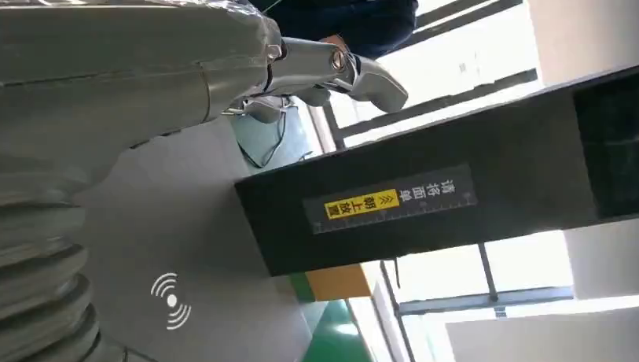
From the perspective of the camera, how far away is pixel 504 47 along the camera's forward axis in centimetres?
249.3

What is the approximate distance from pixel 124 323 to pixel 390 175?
12.06 inches

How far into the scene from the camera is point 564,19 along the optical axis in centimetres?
180.6

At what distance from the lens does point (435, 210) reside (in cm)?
39.6

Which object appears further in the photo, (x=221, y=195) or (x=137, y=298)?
(x=221, y=195)

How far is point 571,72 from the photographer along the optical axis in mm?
1862

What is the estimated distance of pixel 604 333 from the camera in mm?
2411

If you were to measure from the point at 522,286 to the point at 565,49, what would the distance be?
6.684 feet

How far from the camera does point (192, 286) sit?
369 mm

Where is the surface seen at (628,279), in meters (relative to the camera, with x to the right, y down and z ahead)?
(2.095, 0.670, 2.228)

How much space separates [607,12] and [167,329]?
2418 millimetres

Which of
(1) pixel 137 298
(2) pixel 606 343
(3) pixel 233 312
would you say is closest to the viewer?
(1) pixel 137 298

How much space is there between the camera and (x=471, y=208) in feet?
1.25

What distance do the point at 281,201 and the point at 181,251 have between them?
14.9 cm

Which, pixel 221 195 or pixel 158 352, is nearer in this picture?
pixel 158 352

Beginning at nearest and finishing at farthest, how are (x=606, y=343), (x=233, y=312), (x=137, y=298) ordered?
(x=137, y=298) → (x=233, y=312) → (x=606, y=343)

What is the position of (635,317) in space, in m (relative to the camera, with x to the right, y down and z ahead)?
(2.230, 0.964, 2.319)

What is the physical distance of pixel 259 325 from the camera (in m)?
0.46

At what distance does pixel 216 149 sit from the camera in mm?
476

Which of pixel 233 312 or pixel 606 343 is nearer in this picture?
pixel 233 312

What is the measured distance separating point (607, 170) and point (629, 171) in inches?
0.73

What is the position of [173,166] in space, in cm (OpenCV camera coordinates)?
(-16.8, -1.7, 38.7)

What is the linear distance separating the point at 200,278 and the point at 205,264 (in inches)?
0.73
